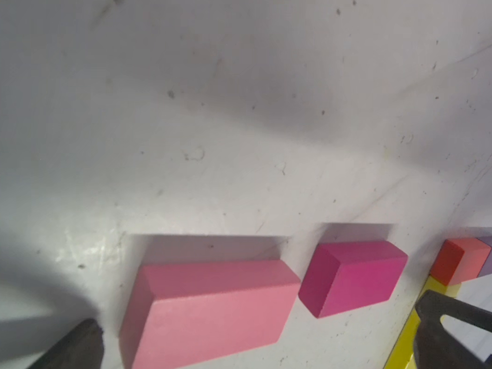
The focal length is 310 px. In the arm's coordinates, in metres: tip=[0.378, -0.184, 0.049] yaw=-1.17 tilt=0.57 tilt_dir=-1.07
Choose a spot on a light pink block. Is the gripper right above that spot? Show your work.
Light pink block: at (205, 312)
Where the gripper would land: (238, 302)
Error right in the picture ≈ -0.012 m
Error up in the picture ≈ 0.003 m
Picture right, in the arm's axes = (cos(yaw), sin(yaw)) = (cos(-1.17), sin(-1.17)) = (0.390, -0.921)
Picture up, in the arm's axes = (-sin(yaw), cos(yaw)) = (0.921, 0.390)
Move = error right × picture right + error up × picture up = -0.012 × (0.390, -0.921) + 0.003 × (0.921, 0.390) = (-0.002, 0.012) m
New position = tip + move = (0.378, -0.184) + (-0.002, 0.012) = (0.376, -0.172) m
Distance to move = √((-0.002)² + 0.012²) = 0.012 m
Lined up (within 0.02 m)? 0.012 < 0.02, so yes
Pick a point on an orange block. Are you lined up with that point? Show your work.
Orange block: at (462, 253)
Where the gripper would land: (238, 302)
Error right in the picture ≈ 0.182 m
Error up in the picture ≈ -0.065 m, ignoring height (the point only appears above the landing spot because of the viewpoint)
Picture right, in the arm's axes = (cos(yaw), sin(yaw)) = (cos(-1.17), sin(-1.17)) = (0.390, -0.921)
Picture up, in the arm's axes = (-sin(yaw), cos(yaw)) = (0.921, 0.390)
Move = error right × picture right + error up × picture up = 0.182 × (0.390, -0.921) + (-0.065) × (0.921, 0.390) = (0.011, -0.193) m
New position = tip + move = (0.378, -0.184) + (0.011, -0.193) = (0.389, -0.377) m
Distance to move = √(0.011² + (-0.193)²) = 0.193 m
Lined up (within 0.02 m)? 0.193 ≥ 0.02, so no
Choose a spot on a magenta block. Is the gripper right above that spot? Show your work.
Magenta block: at (354, 271)
Where the gripper would land: (238, 302)
Error right in the picture ≈ 0.059 m
Error up in the picture ≈ -0.016 m, ignoring height (the point only appears above the landing spot because of the viewpoint)
Picture right, in the arm's axes = (cos(yaw), sin(yaw)) = (cos(-1.17), sin(-1.17)) = (0.390, -0.921)
Picture up, in the arm's axes = (-sin(yaw), cos(yaw)) = (0.921, 0.390)
Move = error right × picture right + error up × picture up = 0.059 × (0.390, -0.921) + (-0.016) × (0.921, 0.390) = (0.008, -0.061) m
New position = tip + move = (0.378, -0.184) + (0.008, -0.061) = (0.386, -0.245) m
Distance to move = √(0.008² + (-0.061)²) = 0.062 m
Lined up (within 0.02 m)? 0.062 ≥ 0.02, so no
